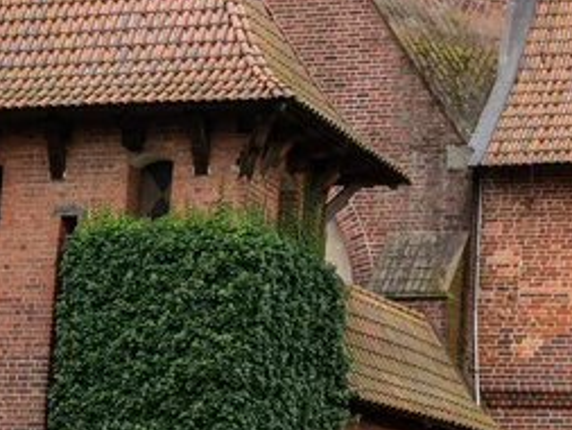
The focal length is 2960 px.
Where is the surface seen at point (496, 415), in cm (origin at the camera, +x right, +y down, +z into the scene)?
(225, 214, 3181)

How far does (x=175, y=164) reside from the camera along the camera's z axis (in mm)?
26498

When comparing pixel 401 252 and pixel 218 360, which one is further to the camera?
pixel 401 252

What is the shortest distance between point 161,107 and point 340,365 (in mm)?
3032

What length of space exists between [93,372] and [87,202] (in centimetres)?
164

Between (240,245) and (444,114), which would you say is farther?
(444,114)

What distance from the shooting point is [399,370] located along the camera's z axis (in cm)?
2950

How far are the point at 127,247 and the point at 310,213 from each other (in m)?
2.43

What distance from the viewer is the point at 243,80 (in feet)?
84.9

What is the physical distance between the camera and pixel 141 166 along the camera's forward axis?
26741 mm

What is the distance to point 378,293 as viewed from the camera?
105ft

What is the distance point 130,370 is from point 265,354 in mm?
1194

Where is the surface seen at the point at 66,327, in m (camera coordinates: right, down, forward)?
(-1.94, 0.99, 26.16)

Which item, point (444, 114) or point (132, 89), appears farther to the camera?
point (444, 114)

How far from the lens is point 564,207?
32150 mm

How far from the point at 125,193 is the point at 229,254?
1.28 m

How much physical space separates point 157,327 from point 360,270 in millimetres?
6966

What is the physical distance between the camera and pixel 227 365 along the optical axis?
83.7ft

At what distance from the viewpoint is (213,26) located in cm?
2656

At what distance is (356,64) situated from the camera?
108 feet

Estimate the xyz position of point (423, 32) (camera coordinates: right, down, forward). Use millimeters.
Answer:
(1528, -2016, 32748)
